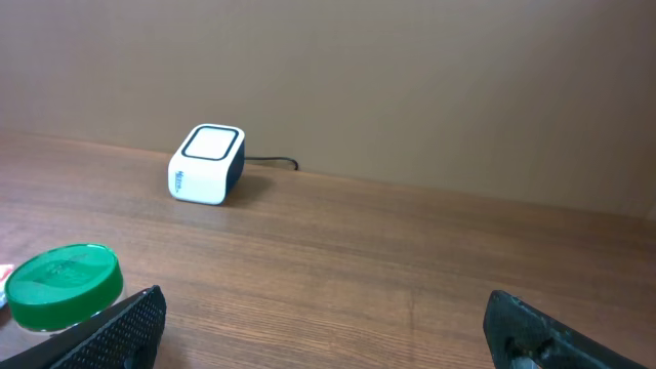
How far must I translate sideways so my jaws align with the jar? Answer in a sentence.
I need to move sideways to line up with the jar, and the move is 0.175 metres left.
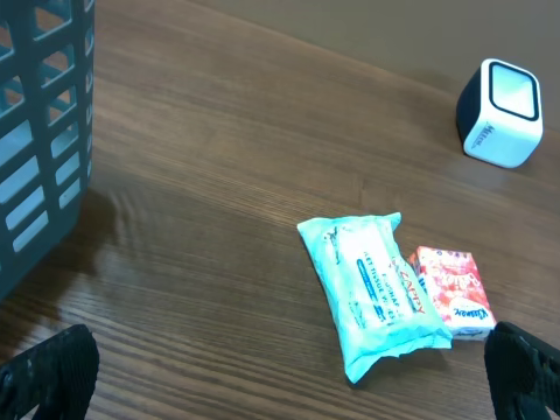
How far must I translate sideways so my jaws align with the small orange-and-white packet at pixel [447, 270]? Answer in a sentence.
I need to move sideways to line up with the small orange-and-white packet at pixel [447, 270], and the move is 0.129 metres right.
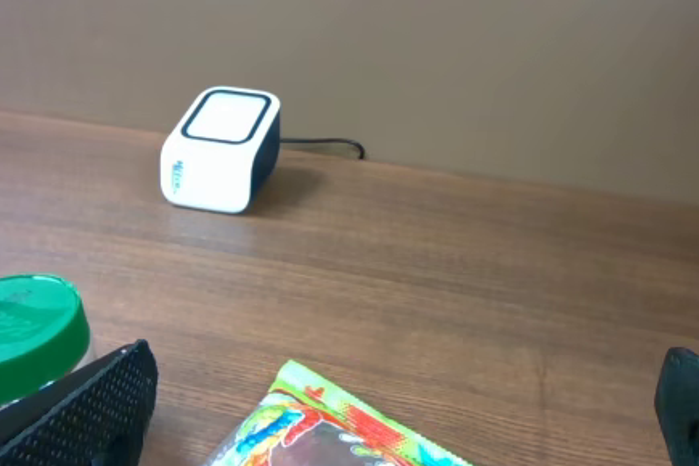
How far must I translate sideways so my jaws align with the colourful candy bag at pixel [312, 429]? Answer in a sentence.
I need to move sideways to line up with the colourful candy bag at pixel [312, 429], and the move is 0.046 metres left.
